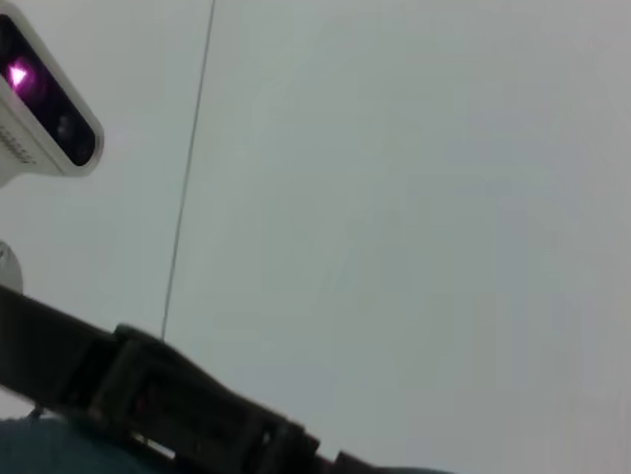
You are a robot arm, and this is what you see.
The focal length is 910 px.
Now determine: the spot at pixel column 414, row 189 or the spot at pixel column 609, row 195, which is farther from the camera?
=> The spot at pixel column 414, row 189.
Now determine: the spot at pixel column 622, row 219 or the spot at pixel column 405, row 261, which is farther from the camera?
=> The spot at pixel column 405, row 261.
Now determine: the spot at pixel column 566, row 165 or the spot at pixel column 350, row 80, which is farther from the camera?
=> The spot at pixel column 350, row 80.
depth from camera for the spot at pixel column 157, row 216
Answer in centimetres.
=> 69.3 centimeters.
Judging from the image, how far is the spot at pixel column 405, row 261 from the spot at pixel column 414, row 189? Answer in centimetres.
=> 4.3 centimeters.
Between the spot at pixel column 566, row 165 and the spot at pixel column 609, row 195, what's the distance? Answer in centimetres.
=> 2.8 centimeters.
